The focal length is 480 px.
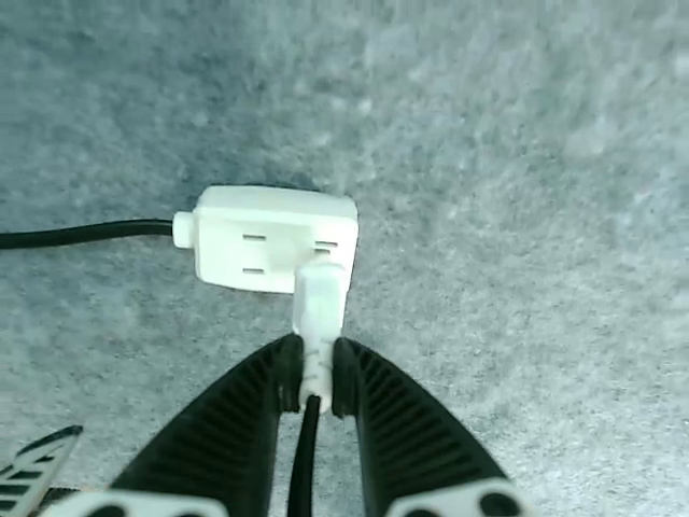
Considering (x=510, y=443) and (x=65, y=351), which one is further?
(x=510, y=443)

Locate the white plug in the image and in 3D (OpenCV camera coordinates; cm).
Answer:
(320, 305), at (-1.0, 1.2, 13.1)

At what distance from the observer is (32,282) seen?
0.171 m

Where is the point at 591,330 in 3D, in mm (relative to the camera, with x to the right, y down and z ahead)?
(93, 28, 192)

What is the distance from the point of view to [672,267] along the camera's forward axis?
17.7 cm

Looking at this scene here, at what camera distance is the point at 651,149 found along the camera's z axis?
152 mm

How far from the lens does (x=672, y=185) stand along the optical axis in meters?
0.159

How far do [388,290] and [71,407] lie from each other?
0.144 metres

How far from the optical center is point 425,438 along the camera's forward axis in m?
0.092

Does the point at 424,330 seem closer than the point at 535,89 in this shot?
No

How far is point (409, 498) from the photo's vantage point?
78 mm

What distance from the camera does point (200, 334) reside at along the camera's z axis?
0.187 m

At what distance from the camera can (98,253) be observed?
165 millimetres

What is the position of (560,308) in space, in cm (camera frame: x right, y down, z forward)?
(7.8, 1.9, 18.6)

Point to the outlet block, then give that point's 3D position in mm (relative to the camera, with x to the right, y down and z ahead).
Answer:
(259,253), at (-30, -2, 150)

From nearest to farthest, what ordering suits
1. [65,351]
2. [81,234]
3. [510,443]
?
[81,234]
[65,351]
[510,443]

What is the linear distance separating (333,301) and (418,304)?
0.194 feet

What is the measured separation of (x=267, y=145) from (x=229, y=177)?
0.016m

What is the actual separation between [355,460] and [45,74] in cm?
19.8
